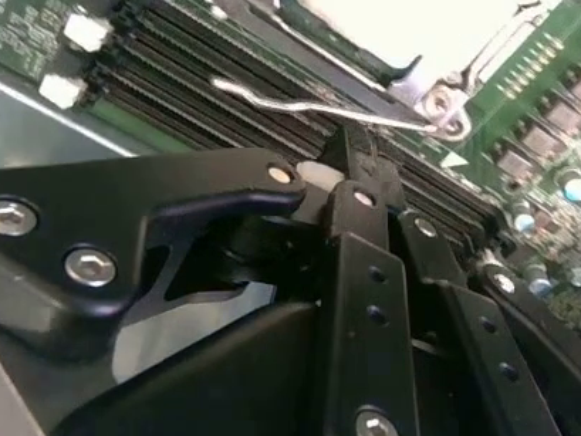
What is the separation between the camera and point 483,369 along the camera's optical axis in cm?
8.1

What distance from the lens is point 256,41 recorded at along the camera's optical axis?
16.3 centimetres

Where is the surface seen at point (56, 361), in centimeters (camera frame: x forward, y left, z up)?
(7.0, 2.8, -1.7)

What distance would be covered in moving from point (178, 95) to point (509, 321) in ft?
0.379

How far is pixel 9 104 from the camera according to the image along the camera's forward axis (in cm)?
16.9

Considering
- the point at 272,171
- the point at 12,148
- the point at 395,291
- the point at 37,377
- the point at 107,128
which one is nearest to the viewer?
the point at 37,377

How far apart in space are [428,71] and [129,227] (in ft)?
0.356

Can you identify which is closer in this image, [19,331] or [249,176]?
[19,331]

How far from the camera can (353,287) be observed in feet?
0.284

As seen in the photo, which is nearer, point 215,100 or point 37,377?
point 37,377

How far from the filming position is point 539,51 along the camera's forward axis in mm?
159

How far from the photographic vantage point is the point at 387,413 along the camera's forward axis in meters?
0.067

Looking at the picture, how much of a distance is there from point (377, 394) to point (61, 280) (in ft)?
0.131

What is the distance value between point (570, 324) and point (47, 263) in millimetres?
217

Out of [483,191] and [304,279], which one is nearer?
[304,279]

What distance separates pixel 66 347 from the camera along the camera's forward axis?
0.070 metres

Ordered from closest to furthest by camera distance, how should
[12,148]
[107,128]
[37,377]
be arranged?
[37,377], [12,148], [107,128]

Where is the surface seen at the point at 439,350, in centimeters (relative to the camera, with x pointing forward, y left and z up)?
(9.2, -2.5, -2.2)

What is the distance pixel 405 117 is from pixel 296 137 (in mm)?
35

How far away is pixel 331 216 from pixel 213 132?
0.086m

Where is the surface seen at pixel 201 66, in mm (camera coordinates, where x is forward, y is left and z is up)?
(166, 26, 45)

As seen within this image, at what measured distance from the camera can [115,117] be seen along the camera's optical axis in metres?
0.180

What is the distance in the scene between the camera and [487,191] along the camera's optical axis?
7.47 inches
